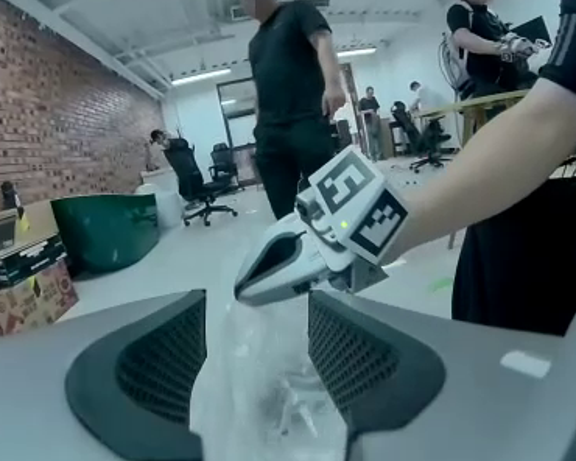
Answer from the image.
the surface at (x=147, y=147) range from camera - 3.50 metres.
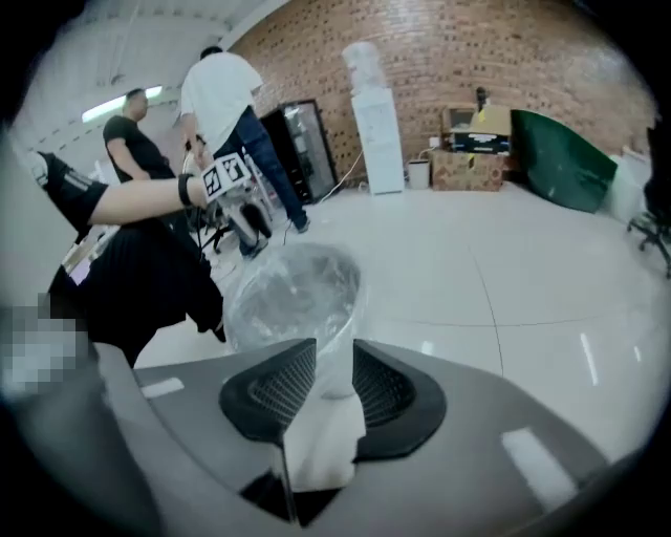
the surface at (x=322, y=160) range from camera - 1.58 metres.
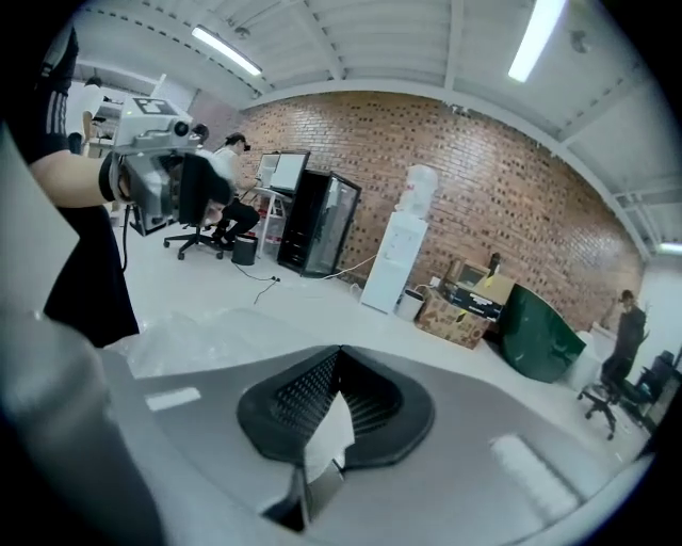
the surface at (x=286, y=295) range from camera - 1.18 metres.
